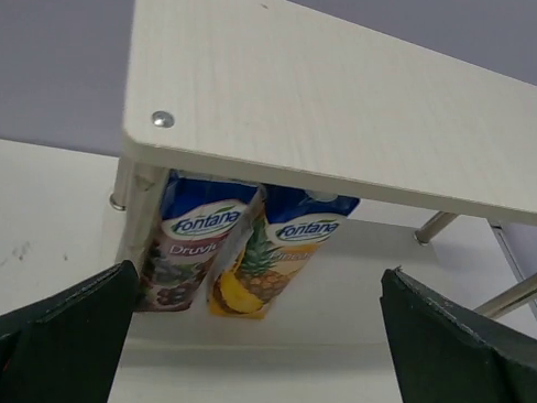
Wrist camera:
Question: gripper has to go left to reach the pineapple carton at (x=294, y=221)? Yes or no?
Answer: No

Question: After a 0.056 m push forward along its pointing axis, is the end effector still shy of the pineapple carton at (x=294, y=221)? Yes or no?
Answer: Yes

